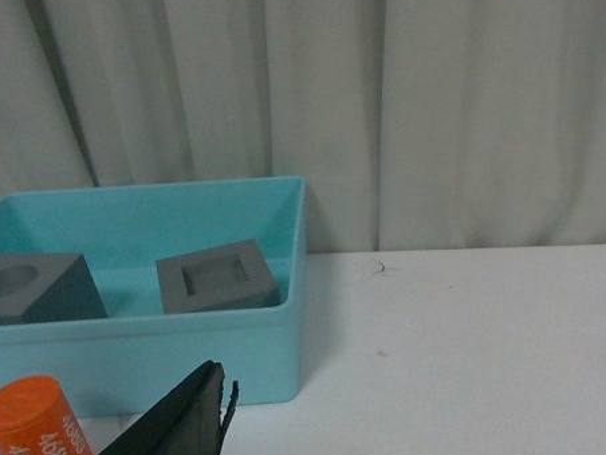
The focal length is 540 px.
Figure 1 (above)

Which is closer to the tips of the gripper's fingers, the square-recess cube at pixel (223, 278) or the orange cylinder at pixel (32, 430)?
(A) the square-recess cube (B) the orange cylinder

B

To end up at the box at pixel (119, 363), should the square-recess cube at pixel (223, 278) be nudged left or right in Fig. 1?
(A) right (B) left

B

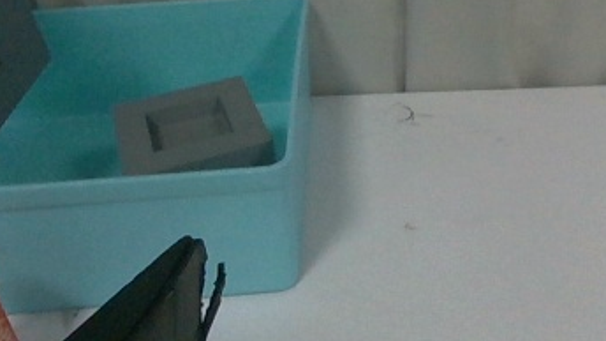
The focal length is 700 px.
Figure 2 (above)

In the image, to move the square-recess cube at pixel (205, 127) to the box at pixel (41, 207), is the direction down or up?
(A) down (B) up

A

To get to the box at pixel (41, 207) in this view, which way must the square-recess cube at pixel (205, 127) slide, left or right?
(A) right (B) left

B

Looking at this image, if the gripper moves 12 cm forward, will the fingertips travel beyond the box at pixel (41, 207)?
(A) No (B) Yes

A

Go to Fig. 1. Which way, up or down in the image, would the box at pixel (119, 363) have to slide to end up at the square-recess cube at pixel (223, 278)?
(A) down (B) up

B

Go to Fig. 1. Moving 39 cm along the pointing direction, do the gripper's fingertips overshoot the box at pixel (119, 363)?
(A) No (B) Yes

B

